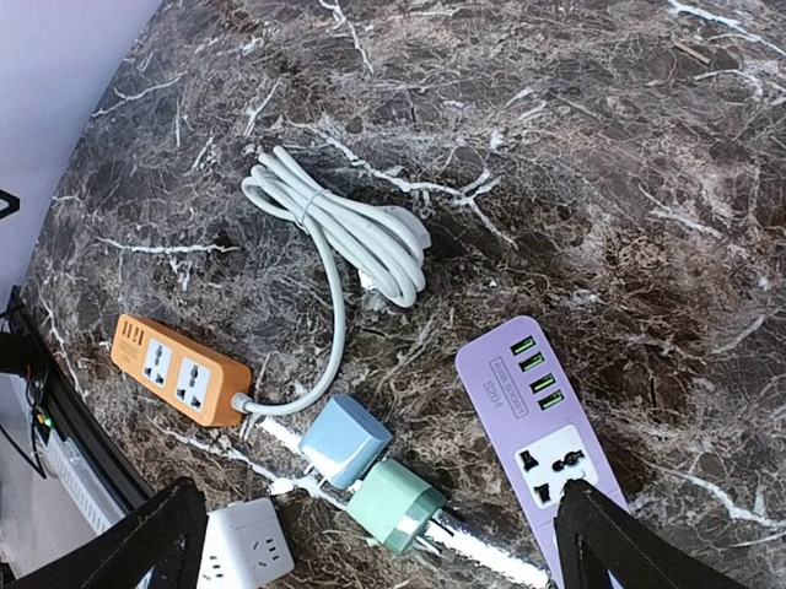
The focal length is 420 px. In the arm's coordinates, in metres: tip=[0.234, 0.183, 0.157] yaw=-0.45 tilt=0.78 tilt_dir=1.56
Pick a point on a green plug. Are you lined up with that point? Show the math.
Green plug: at (394, 503)
Where the gripper would land if lowered vertically: (484, 443)
Gap right in the picture ≈ -0.046 m
Gap up in the picture ≈ -0.032 m
Picture right, in the arm's axes = (cos(yaw), sin(yaw)) = (cos(-0.45), sin(-0.45)) = (0.900, -0.435)
Picture up, in the arm's axes = (-sin(yaw), cos(yaw)) = (0.435, 0.900)
Move = gap right * picture right + gap up * picture up = -0.046 * (0.900, -0.435) + (-0.032) * (0.435, 0.900) = (-0.055, -0.009) m
Goal = tip + move = (0.234, 0.183) + (-0.055, -0.009) = (0.179, 0.174) m
Distance to move = sqrt((-0.055)^2 + (-0.009)^2) = 0.056 m
Lined up (within 0.02 m)? 0.056 >= 0.02, so no
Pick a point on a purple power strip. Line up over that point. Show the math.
Purple power strip: at (522, 395)
Where the gripper would land if lowered vertically: (484, 443)
Gap right in the picture ≈ 0.025 m
Gap up in the picture ≈ 0.027 m
Picture right, in the arm's axes = (cos(yaw), sin(yaw)) = (cos(-0.45), sin(-0.45)) = (0.900, -0.435)
Picture up, in the arm's axes = (-sin(yaw), cos(yaw)) = (0.435, 0.900)
Move = gap right * picture right + gap up * picture up = 0.025 * (0.900, -0.435) + 0.027 * (0.435, 0.900) = (0.034, 0.013) m
Goal = tip + move = (0.234, 0.183) + (0.034, 0.013) = (0.268, 0.196) m
Distance to move = sqrt(0.034^2 + 0.013^2) = 0.036 m
Lined up before moving (within 0.02 m)? 0.036 >= 0.02, so no
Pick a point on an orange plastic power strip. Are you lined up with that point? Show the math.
Orange plastic power strip: at (189, 374)
Where the gripper would land if lowered vertically: (484, 443)
Gap right in the picture ≈ -0.209 m
Gap up in the picture ≈ 0.040 m
Picture right, in the arm's axes = (cos(yaw), sin(yaw)) = (cos(-0.45), sin(-0.45)) = (0.900, -0.435)
Picture up, in the arm's axes = (-sin(yaw), cos(yaw)) = (0.435, 0.900)
Move = gap right * picture right + gap up * picture up = -0.209 * (0.900, -0.435) + 0.040 * (0.435, 0.900) = (-0.171, 0.127) m
Goal = tip + move = (0.234, 0.183) + (-0.171, 0.127) = (0.063, 0.310) m
Distance to move = sqrt((-0.171)^2 + 0.127^2) = 0.213 m
Lined up (within 0.02 m)? 0.213 >= 0.02, so no
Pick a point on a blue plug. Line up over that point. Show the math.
Blue plug: at (345, 441)
Where the gripper would land if lowered vertically: (484, 443)
Gap right in the picture ≈ -0.076 m
Gap up in the picture ≈ 0.002 m
Picture right, in the arm's axes = (cos(yaw), sin(yaw)) = (cos(-0.45), sin(-0.45)) = (0.900, -0.435)
Picture up, in the arm's axes = (-sin(yaw), cos(yaw)) = (0.435, 0.900)
Move = gap right * picture right + gap up * picture up = -0.076 * (0.900, -0.435) + 0.002 * (0.435, 0.900) = (-0.068, 0.035) m
Goal = tip + move = (0.234, 0.183) + (-0.068, 0.035) = (0.166, 0.218) m
Distance to move = sqrt((-0.068)^2 + 0.035^2) = 0.076 m
Lined up before moving (within 0.02 m)? 0.076 >= 0.02, so no
